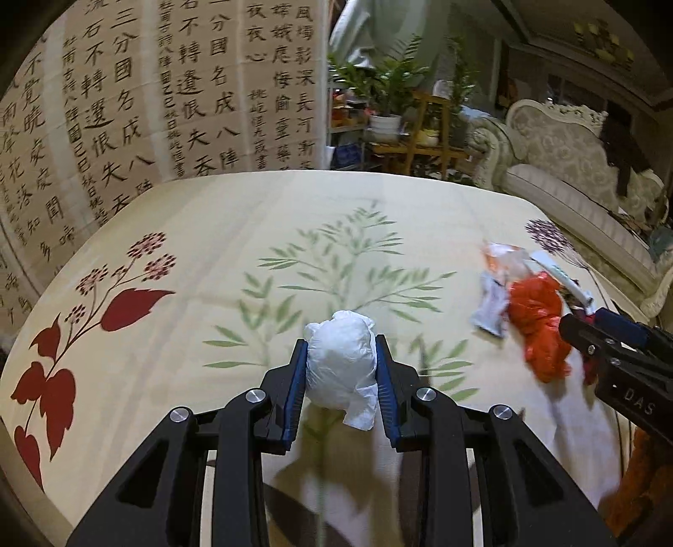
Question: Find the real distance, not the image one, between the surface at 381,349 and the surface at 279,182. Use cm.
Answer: 33.4 cm

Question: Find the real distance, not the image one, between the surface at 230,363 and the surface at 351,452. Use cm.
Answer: 9.2 cm

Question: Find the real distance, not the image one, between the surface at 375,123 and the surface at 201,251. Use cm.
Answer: 110.0 cm

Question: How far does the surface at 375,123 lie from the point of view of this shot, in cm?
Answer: 102.5 cm

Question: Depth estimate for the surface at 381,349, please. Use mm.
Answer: 108 mm

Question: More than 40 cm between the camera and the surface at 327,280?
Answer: No

